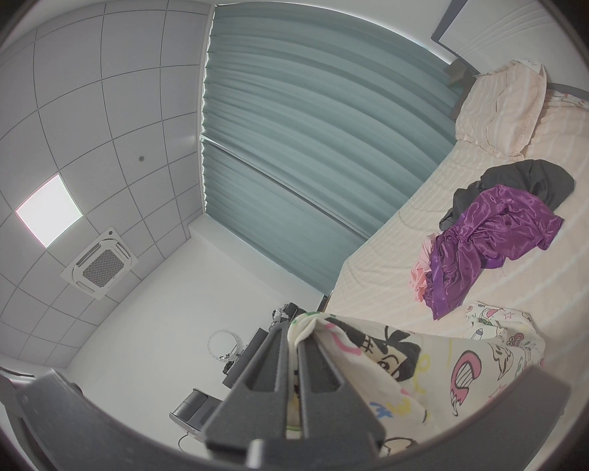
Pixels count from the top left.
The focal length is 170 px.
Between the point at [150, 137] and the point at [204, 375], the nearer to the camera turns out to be the point at [150, 137].
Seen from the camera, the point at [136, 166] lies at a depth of 1.47 meters.
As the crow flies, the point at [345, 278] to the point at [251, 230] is 1.90 meters.
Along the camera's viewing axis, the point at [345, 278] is 1.54 meters out.
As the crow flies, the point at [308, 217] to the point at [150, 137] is 2.15 meters.
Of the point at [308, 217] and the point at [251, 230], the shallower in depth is the point at [308, 217].
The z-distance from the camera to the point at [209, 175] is 2.56 meters.
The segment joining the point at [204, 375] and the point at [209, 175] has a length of 3.23 meters.
